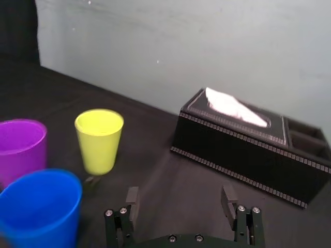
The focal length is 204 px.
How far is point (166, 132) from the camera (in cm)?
44.2
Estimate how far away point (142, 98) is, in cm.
84.9
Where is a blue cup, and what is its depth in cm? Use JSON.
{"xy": [39, 206], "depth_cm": 20.5}
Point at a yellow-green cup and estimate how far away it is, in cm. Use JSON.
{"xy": [100, 139], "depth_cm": 26.4}
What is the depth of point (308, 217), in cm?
31.5
